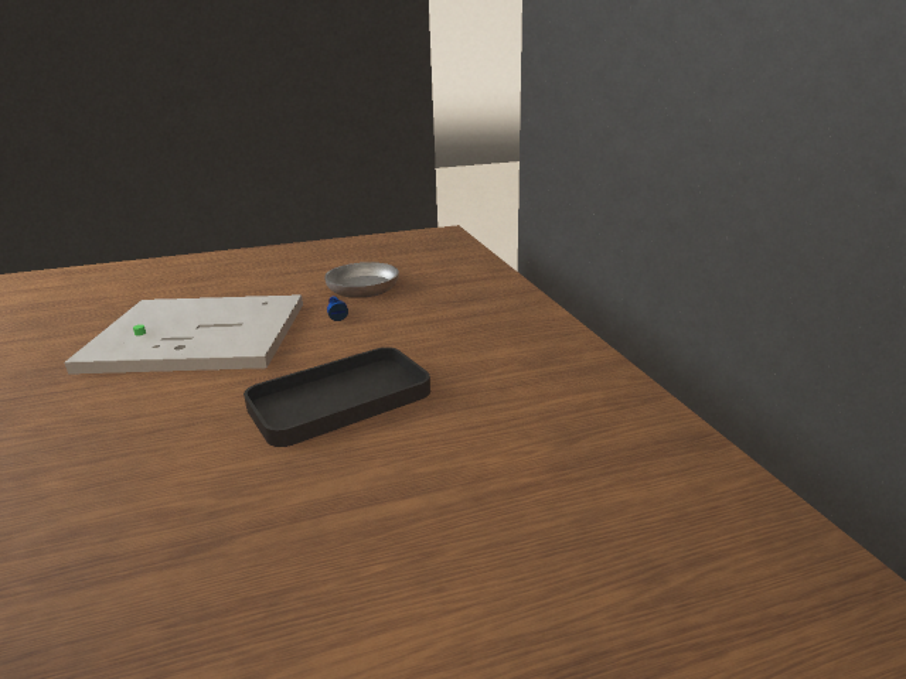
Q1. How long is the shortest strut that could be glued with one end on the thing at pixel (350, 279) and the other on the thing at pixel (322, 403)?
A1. 6 inches

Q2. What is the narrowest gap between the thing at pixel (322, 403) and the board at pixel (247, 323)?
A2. 2 inches

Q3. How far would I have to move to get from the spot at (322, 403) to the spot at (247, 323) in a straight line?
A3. 7 inches

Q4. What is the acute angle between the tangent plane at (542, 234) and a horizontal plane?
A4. 90°

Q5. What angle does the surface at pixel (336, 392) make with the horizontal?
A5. 0°

